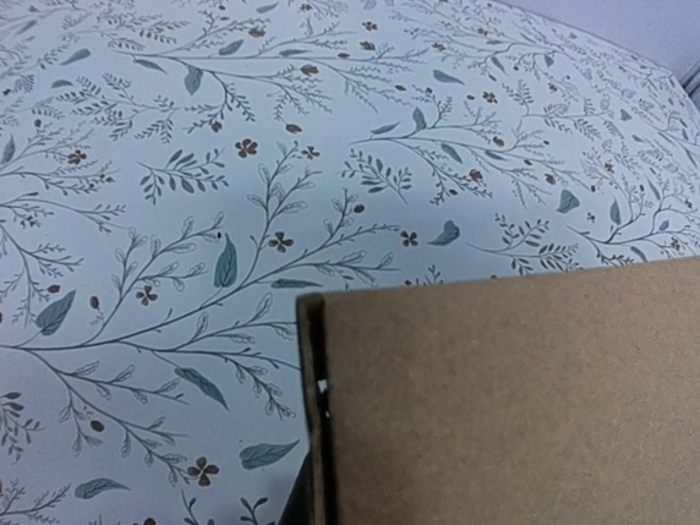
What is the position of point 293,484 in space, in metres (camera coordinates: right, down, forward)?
(-0.029, 0.114, 0.194)

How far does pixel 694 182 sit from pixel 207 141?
0.556 m

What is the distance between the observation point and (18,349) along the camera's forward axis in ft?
0.616

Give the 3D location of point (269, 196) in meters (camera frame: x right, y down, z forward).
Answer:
(-0.052, -0.043, 0.267)

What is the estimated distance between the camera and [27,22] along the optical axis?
12.30 inches

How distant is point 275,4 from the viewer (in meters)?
0.375

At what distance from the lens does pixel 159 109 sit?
28.4 cm

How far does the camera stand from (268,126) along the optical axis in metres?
0.294

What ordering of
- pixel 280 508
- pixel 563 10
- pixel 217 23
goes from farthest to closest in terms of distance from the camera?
1. pixel 563 10
2. pixel 217 23
3. pixel 280 508

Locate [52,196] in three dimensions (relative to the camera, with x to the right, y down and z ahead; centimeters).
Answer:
(-20.5, -4.5, 23.5)

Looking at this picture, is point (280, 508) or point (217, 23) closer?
point (280, 508)

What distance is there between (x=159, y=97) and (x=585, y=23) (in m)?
0.615

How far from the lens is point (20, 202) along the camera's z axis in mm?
227

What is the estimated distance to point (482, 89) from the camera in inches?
14.48

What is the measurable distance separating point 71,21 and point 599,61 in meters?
0.667

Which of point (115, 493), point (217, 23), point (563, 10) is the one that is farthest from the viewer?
point (563, 10)

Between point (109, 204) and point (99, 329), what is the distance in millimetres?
85

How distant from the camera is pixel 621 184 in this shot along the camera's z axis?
0.354 metres

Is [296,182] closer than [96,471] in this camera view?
No

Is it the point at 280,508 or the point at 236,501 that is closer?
the point at 280,508

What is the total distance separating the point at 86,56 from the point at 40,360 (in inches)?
10.93

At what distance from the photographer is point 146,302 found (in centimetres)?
21.9

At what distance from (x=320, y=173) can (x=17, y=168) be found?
231 mm
